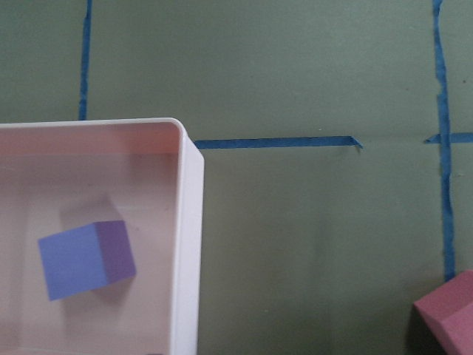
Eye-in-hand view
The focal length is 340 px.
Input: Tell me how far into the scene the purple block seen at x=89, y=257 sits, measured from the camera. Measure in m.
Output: about 0.319 meters
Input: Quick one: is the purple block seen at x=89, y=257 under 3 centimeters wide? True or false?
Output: false
